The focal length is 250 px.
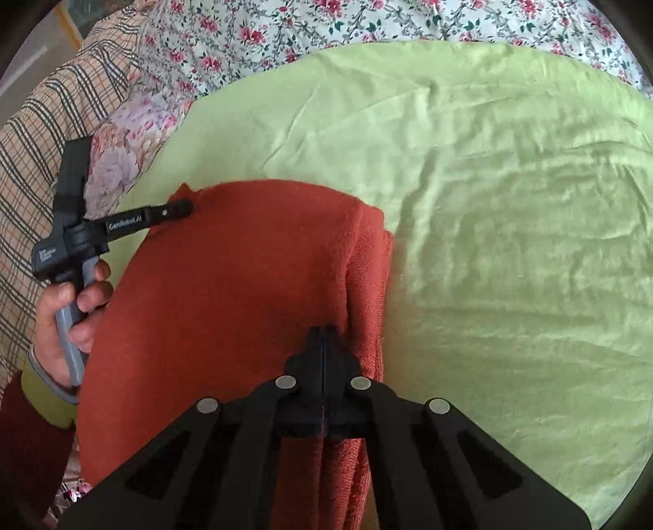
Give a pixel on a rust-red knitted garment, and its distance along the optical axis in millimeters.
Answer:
[245,285], 136 millimeters

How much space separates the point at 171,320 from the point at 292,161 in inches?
6.67

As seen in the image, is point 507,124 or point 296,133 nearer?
point 507,124

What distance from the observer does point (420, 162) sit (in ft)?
0.543

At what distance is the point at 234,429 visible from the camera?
0.199ft

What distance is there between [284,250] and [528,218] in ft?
0.479

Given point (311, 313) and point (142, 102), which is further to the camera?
point (142, 102)

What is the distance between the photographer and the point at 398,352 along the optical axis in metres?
0.110

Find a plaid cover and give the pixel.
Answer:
(40,143)

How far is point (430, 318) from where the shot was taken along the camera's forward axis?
0.112 m

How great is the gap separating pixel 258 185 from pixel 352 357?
14.0 cm

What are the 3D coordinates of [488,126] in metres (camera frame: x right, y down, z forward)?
(0.135, -0.116, 0.146)

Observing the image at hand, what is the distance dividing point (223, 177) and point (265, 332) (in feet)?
0.691

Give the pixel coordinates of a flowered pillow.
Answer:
(121, 151)

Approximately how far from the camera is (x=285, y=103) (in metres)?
0.263

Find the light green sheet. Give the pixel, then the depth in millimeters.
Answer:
[509, 203], 119 millimeters

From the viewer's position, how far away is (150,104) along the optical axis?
16.01 inches

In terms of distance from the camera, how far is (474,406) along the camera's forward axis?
0.253 ft

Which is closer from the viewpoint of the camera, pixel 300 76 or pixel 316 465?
pixel 316 465

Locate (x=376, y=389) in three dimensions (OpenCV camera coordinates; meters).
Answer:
(0.017, 0.039, 0.072)

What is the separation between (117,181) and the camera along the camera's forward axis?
1.346 ft
